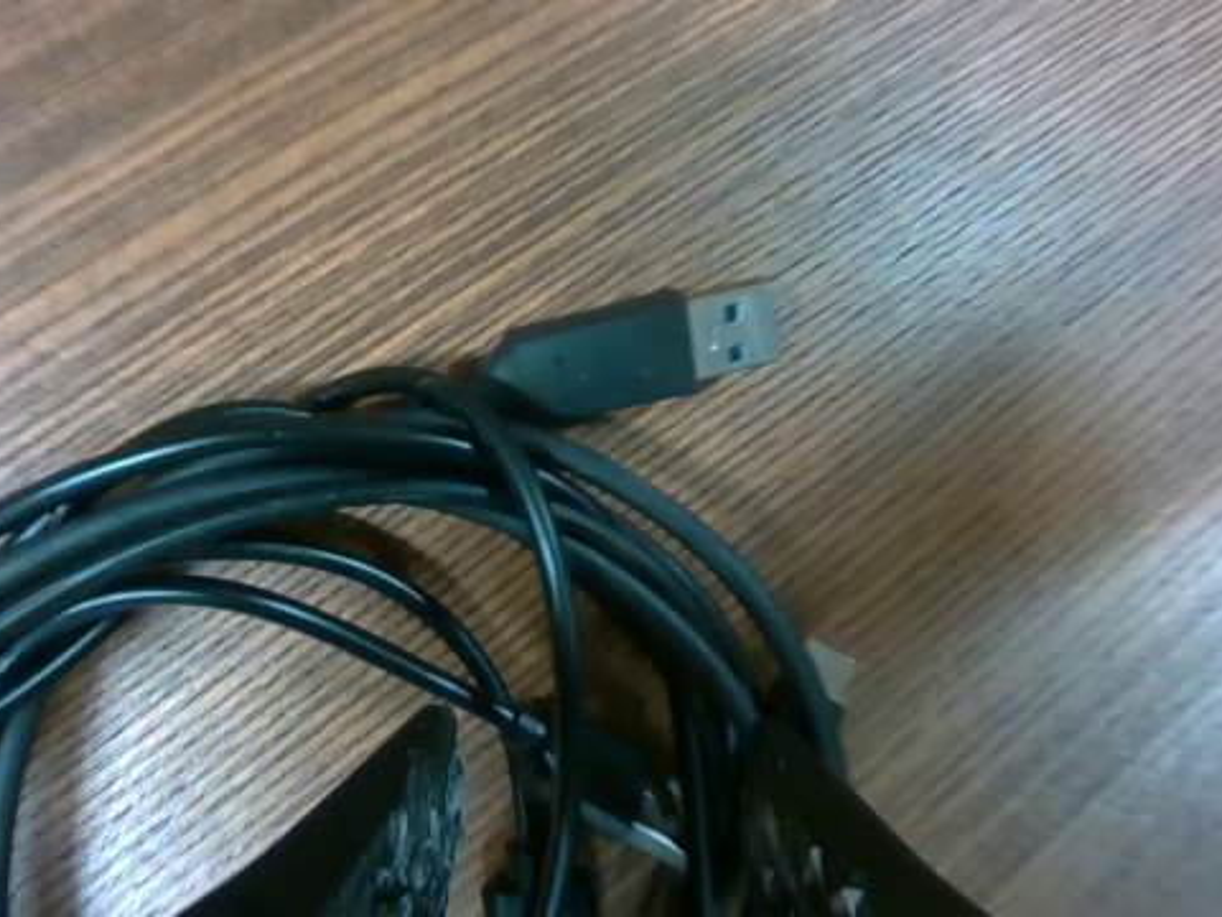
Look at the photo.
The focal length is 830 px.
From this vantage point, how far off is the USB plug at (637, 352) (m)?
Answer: 0.116
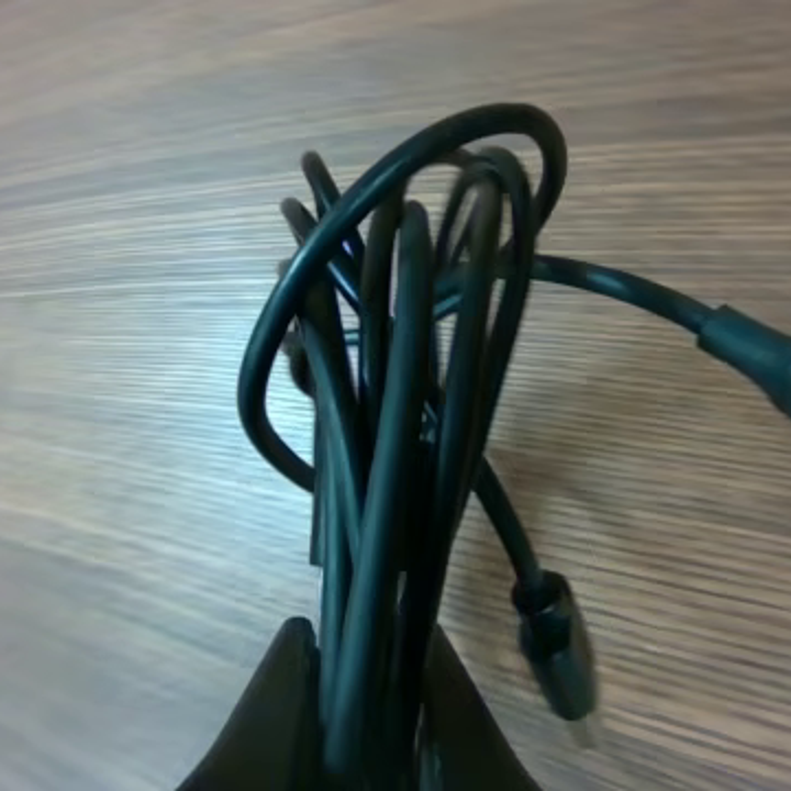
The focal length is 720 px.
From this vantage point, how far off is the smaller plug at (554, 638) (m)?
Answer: 0.171
